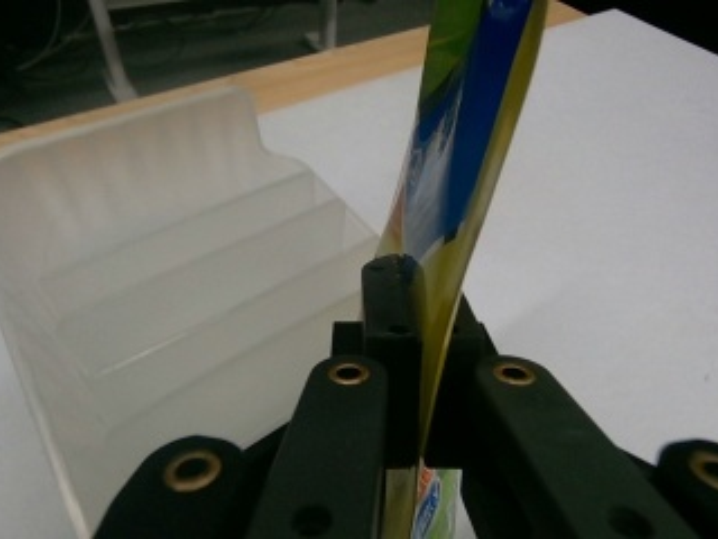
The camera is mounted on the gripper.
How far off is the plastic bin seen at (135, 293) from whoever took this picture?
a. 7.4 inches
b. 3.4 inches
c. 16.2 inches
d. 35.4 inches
a.
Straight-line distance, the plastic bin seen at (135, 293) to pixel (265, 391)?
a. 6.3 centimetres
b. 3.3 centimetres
a.
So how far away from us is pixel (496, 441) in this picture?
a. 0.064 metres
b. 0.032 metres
a.
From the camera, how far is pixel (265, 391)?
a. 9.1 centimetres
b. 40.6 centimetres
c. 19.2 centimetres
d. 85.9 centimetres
c.
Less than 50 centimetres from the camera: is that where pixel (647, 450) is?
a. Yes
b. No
a.
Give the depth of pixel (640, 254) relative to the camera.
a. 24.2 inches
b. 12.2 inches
b.
